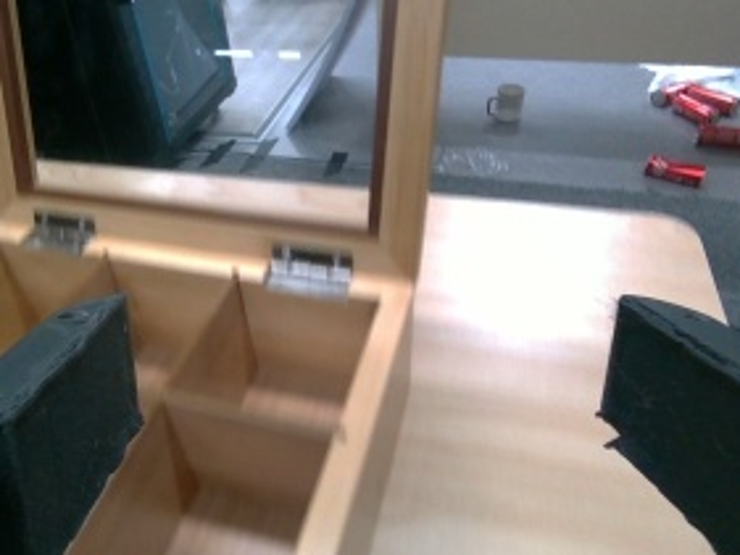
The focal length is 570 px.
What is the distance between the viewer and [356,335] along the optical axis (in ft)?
0.86

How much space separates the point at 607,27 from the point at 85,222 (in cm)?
144.6

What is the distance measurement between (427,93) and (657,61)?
1.46m

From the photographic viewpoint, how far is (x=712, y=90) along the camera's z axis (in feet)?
6.39

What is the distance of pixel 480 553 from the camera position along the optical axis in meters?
0.23

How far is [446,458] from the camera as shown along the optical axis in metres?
0.27

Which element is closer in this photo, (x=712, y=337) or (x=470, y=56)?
(x=712, y=337)

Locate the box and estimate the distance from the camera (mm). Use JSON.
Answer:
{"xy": [201, 366], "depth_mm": 239}

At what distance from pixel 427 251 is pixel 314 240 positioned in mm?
143

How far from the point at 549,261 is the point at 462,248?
5.4cm

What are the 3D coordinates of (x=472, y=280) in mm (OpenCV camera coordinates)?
(62, 2, 359)

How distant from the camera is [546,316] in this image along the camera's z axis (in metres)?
0.34

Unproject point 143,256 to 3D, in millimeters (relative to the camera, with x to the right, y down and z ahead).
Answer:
(-109, -10, 267)

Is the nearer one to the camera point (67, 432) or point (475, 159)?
point (67, 432)

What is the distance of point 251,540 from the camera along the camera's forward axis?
234mm

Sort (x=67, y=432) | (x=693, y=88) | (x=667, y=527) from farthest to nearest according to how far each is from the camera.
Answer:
(x=693, y=88), (x=667, y=527), (x=67, y=432)

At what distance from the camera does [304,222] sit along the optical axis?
0.840ft

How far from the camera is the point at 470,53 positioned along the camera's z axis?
1.51 m
